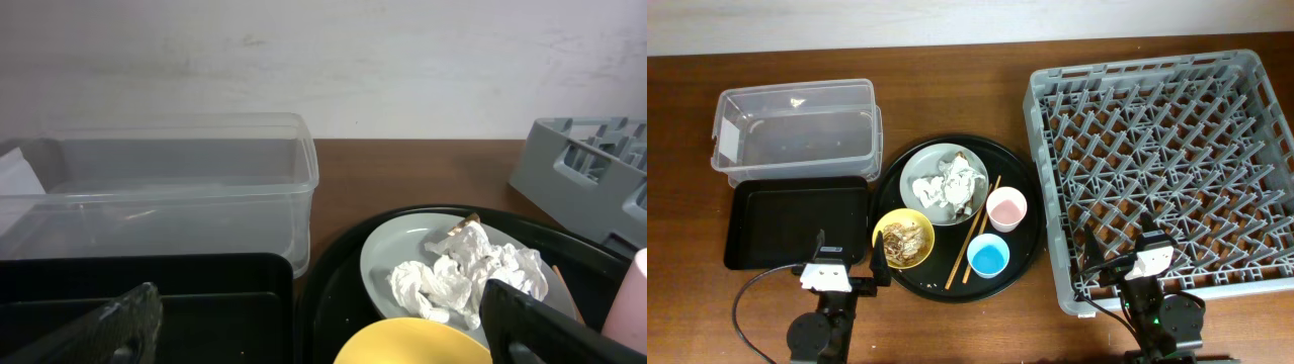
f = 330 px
### The yellow bowl at column 414, row 345: how far in front of the fingers, along the direction the hand points? Answer in a sentence.
The along-axis distance from the fingertips to the yellow bowl at column 414, row 345 works out to 8.6 cm.

### Give the distance from the end effector fingertips to the tub at column 183, row 192. Answer in a sentence.
The distance separating the tub at column 183, row 192 from the fingertips is 19.9 cm.

### left or right of the gripper, the black tray at column 203, row 294? Answer in a sentence.
The black tray at column 203, row 294 lies to the gripper's left.

### How far in front of the end effector tip, along its axis, is the black tray at column 203, row 294? Answer in a sentence.
The fingertips would draw level with the black tray at column 203, row 294 after a forward move of 15.2 cm.

### Is the yellow bowl at column 414, row 345 leftwards compared to the claw?
Nope.

### Homework: given the wrist camera view, must the robot's hand move up or down to point directly at the yellow bowl at column 414, row 345? Answer in a sentence.
To aim directly at the yellow bowl at column 414, row 345, the end effector must shift, in its own camera frame, down.

